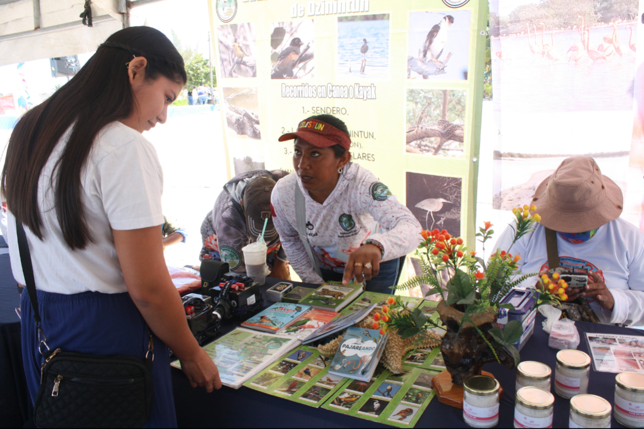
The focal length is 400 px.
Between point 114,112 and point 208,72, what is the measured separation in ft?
9.20

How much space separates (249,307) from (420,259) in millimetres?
832

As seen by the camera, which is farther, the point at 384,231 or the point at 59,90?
the point at 384,231

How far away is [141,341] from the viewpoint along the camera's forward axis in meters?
0.97

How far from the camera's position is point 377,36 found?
8.30ft

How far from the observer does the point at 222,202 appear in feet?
8.55

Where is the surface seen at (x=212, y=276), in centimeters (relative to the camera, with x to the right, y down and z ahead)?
(-47, 27, 174)

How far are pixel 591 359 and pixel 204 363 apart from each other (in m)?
1.15

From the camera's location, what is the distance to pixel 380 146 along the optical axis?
2.68 meters

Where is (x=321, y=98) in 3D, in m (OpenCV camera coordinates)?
(-0.01, -0.82, 2.83)

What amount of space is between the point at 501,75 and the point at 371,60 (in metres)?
0.79

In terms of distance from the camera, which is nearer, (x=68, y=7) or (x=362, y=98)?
(x=362, y=98)

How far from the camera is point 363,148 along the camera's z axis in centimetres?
275

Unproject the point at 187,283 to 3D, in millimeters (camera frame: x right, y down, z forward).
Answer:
(-663, 340, 1965)

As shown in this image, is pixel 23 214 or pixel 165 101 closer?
pixel 23 214

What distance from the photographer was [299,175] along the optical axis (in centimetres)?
206

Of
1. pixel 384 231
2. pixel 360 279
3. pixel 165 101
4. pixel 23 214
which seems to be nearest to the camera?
pixel 23 214

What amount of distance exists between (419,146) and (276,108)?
3.76 ft

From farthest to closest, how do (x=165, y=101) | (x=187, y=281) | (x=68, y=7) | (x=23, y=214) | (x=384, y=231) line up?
(x=68, y=7)
(x=384, y=231)
(x=187, y=281)
(x=165, y=101)
(x=23, y=214)

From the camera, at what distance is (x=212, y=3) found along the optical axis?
3131mm

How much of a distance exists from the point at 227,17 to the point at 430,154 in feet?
6.27

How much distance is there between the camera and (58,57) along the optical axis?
397 centimetres

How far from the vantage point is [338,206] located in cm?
211
